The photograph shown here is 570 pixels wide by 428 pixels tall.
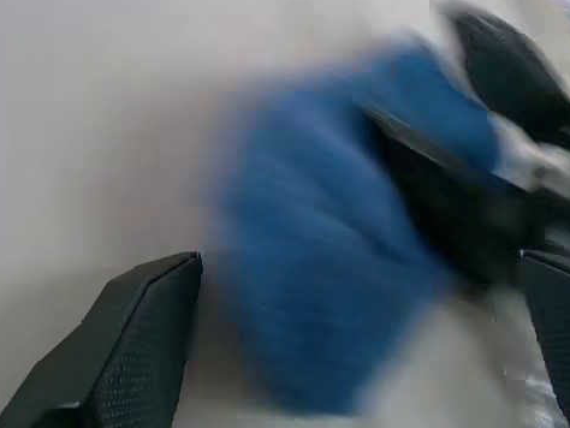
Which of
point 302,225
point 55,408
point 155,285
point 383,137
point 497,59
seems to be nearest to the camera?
point 55,408

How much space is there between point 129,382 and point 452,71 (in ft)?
0.573

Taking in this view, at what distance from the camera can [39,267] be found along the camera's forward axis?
0.079m

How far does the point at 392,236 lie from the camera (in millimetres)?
107

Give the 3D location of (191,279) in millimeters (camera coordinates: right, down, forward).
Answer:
(-18, 13, 91)

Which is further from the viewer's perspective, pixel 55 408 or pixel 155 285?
pixel 155 285

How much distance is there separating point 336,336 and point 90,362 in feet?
0.160

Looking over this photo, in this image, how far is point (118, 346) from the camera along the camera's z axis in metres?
0.065

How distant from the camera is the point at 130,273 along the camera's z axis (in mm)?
84

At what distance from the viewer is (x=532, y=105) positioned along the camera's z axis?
0.186m

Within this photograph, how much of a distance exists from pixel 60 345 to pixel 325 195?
0.193 ft

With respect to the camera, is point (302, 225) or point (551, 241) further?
point (551, 241)

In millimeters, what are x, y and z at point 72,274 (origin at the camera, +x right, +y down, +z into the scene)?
(-36, 10, 82)

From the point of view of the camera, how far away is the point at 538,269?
89 millimetres

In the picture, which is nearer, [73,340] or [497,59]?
[73,340]

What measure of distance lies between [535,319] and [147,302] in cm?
7.3

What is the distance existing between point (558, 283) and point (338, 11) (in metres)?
0.129

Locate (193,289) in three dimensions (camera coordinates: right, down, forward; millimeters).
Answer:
(-18, 14, 92)

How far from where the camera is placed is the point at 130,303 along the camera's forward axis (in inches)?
2.89

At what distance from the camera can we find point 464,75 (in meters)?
0.194

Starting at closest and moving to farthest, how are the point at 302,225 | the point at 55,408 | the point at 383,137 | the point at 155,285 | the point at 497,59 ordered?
the point at 55,408
the point at 155,285
the point at 302,225
the point at 383,137
the point at 497,59

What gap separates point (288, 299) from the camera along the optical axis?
0.312 ft

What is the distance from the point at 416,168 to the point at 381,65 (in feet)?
0.138
